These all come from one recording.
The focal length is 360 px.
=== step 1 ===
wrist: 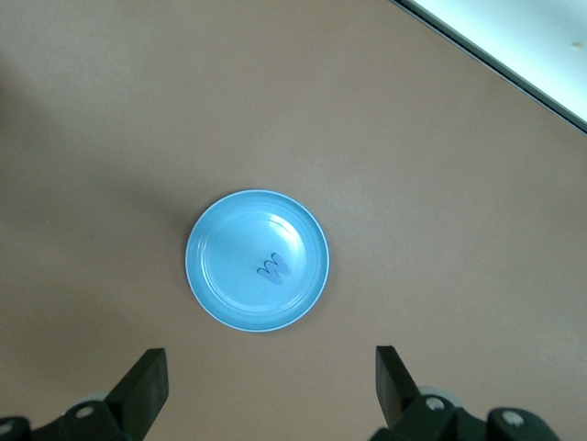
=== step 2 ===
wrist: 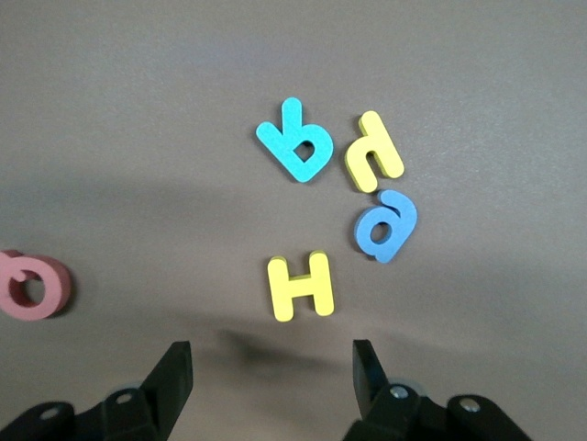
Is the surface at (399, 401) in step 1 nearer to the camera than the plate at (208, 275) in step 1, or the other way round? surface at (399, 401) in step 1
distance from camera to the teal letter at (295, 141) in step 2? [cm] 16.5
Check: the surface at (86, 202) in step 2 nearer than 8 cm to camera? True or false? false
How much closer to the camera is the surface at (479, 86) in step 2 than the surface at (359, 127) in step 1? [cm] 34.0
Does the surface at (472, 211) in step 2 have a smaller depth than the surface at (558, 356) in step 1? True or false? true
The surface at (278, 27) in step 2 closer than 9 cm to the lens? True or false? false
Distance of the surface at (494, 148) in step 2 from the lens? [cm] 17.5
